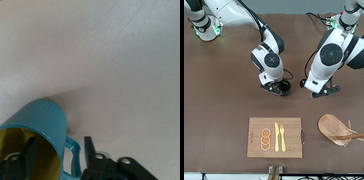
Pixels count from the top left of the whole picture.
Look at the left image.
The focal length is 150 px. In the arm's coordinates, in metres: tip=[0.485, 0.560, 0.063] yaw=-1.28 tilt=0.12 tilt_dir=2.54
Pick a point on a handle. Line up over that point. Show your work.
Handle: at (74, 155)
Going straight down, the gripper lands at: (65, 123)
Gap right in the picture ≈ 0.016 m
Gap up in the picture ≈ -0.031 m
Picture right, in the arm's axes = (cos(yaw), sin(yaw)) = (cos(-1.28), sin(-1.28)) = (0.287, -0.958)
Picture up, in the arm's axes = (-sin(yaw), cos(yaw)) = (0.958, 0.287)
Move = gap right × picture right + gap up × picture up = 0.016 × (0.287, -0.958) + (-0.031) × (0.958, 0.287) = (-0.025, -0.024) m
Target = tip + move = (0.485, 0.560) + (-0.025, -0.024) = (0.460, 0.536) m
Distance to move = √((-0.025)² + (-0.024)²) = 0.035 m
Lined up before the move (within 0.02 m)? 0.035 ≥ 0.02, so no
